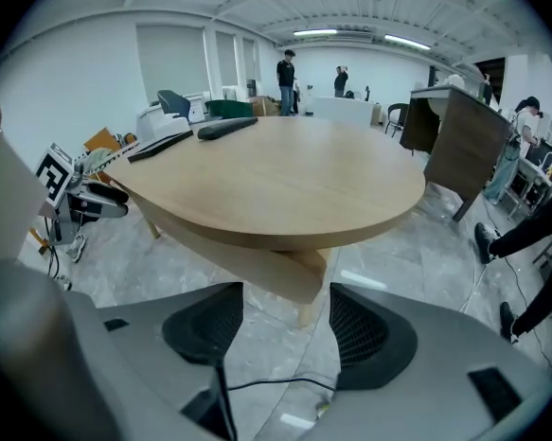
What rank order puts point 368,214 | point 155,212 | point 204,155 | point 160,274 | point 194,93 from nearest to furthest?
point 368,214 → point 155,212 → point 204,155 → point 160,274 → point 194,93

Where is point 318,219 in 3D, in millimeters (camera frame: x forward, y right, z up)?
(77, 24, 1)

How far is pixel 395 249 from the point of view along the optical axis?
52.2 cm

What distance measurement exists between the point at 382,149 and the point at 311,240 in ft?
0.659

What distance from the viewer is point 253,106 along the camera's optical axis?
3071 millimetres

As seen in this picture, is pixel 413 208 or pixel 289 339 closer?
pixel 413 208

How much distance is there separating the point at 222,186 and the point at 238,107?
328.5 cm

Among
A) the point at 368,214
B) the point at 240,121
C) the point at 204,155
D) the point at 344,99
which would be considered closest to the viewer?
the point at 368,214

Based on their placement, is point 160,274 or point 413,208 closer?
point 413,208

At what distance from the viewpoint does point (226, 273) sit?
52.5cm

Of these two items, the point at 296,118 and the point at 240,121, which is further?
the point at 296,118

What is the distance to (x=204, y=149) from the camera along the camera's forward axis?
0.198m

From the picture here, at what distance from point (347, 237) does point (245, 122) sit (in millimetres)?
356

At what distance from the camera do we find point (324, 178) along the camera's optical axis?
107 mm

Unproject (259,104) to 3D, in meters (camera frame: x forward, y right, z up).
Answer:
(2.993, -0.445, 2.953)

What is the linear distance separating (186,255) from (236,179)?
2.081 ft

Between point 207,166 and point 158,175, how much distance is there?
7.3cm

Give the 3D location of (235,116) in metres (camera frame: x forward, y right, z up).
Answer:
(2.429, -0.848, 2.084)

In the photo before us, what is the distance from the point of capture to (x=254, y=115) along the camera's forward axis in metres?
3.197

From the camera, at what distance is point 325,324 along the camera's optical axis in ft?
1.235

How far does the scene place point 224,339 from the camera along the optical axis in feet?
0.235

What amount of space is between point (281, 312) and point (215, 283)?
0.266 metres

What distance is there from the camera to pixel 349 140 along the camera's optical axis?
18.7cm
